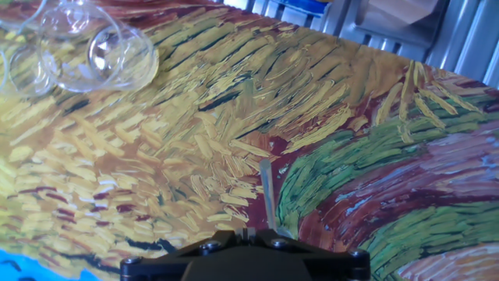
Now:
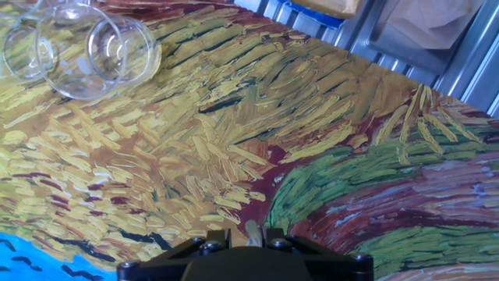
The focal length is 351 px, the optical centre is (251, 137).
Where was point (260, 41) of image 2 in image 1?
[251, 36]
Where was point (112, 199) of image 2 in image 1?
[118, 207]
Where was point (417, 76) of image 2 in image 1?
[407, 53]
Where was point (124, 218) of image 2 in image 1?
[130, 227]
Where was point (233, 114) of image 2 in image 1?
[232, 109]
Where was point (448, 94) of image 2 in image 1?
[440, 68]
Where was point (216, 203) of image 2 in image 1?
[222, 201]
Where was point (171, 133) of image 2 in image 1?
[173, 133]
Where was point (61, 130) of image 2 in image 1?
[65, 142]
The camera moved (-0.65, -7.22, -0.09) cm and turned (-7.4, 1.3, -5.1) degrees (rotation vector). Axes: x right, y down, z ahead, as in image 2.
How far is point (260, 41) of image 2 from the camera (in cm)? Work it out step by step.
Match in image 1: (251, 36)
Lens distortion: small
With the camera's turn undone = (251, 36) rotated by (7.4, -1.3, 5.1) degrees = (254, -15)
Parallax in y = -15 - 41 = -56 px
Pixels from centre = -15 - 137 = -152 px
Depth = (focal length * move down - pixels from centre * move ahead) / parallax = (351 * (-7.22) - (-152) * (-0.09)) / (-56) = (-2534.22 - 13.68) / (-56) = -2547.9 / (-56) = 45.5 cm
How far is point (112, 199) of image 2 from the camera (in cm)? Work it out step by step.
Match in image 1: (118, 207)
Lens distortion: small
With the camera's turn undone = (118, 207) rotated by (7.4, -1.3, 5.1) degrees = (107, 149)
Parallax in y = 149 - 199 = -50 px
Pixels from centre = 149 - 137 = 12 px
Depth = (focal length * move down - pixels from centre * move ahead) / parallax = (351 * (-7.22) - 12 * (-0.09)) / (-50) = (-2534.22 - (-1.08)) / (-50) = -2533.14 / (-50) = 50.7 cm
